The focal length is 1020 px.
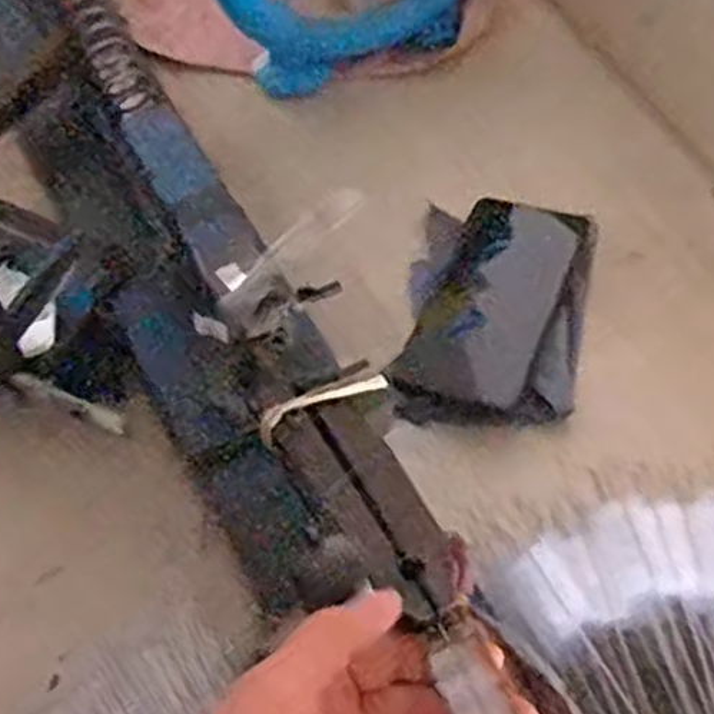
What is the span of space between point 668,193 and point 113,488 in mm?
426

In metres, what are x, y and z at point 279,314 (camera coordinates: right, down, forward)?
(-0.035, -0.019, 0.461)

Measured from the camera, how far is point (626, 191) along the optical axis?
28.30 inches

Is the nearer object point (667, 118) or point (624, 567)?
point (624, 567)

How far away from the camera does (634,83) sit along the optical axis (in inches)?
29.43

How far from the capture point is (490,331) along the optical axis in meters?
0.63

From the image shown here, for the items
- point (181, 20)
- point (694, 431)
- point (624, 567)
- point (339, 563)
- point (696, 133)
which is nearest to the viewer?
point (339, 563)

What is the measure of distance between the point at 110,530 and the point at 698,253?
1.394ft

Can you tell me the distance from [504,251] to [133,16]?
1.214 ft

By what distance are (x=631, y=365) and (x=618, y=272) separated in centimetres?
7.2

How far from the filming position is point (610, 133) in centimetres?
73.6

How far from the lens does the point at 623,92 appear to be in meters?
0.75

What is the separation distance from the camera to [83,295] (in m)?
0.57

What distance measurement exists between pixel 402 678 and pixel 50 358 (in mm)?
297

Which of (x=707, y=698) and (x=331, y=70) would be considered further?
(x=331, y=70)

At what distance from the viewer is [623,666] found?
494 mm

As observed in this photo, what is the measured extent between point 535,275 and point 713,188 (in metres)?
0.17

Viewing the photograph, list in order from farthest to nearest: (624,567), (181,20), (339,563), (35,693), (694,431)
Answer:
(181,20), (694,431), (35,693), (624,567), (339,563)

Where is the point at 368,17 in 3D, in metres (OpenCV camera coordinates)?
(0.008, -0.251, 0.756)

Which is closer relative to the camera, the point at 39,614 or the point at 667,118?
the point at 39,614

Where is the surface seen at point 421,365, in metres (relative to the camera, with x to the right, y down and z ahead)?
(0.038, 0.005, 0.617)

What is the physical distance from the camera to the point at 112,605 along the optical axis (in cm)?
54.4

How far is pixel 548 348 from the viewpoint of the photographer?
62.5cm
